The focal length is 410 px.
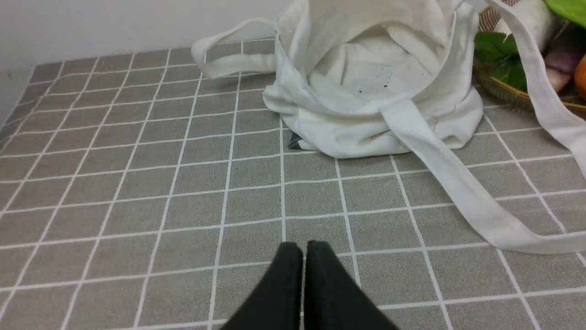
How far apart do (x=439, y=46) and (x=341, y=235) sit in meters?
0.24

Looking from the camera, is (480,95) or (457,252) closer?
(457,252)

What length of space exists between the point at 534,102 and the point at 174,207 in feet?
0.97

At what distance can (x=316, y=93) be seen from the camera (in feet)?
1.34

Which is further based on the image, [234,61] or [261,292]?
[234,61]

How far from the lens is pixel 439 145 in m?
0.28

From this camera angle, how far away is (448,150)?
0.903 ft

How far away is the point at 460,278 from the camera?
0.851ft

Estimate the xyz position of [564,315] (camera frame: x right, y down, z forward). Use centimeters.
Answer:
(15.4, 8.3, 23.6)

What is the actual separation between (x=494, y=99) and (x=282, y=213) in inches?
9.52

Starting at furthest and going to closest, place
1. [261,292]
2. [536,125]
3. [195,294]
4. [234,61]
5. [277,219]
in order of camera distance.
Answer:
[234,61] > [536,125] > [277,219] > [195,294] > [261,292]

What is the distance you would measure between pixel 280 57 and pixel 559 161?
24.3 centimetres

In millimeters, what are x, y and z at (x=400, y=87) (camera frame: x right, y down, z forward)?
(109, -85, 425)

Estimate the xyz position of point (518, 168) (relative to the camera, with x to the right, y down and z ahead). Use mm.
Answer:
(176, -1, 327)

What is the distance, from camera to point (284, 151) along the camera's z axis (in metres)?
0.37

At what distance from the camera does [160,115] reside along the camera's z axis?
16.94 inches

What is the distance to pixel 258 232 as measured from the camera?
30.1cm

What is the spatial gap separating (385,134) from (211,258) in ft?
0.54

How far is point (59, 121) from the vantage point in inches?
17.21

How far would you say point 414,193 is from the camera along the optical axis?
1.042 feet

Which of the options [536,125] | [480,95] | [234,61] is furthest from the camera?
[234,61]

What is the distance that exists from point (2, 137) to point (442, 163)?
42.4 cm

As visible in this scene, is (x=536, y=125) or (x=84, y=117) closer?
(x=536, y=125)
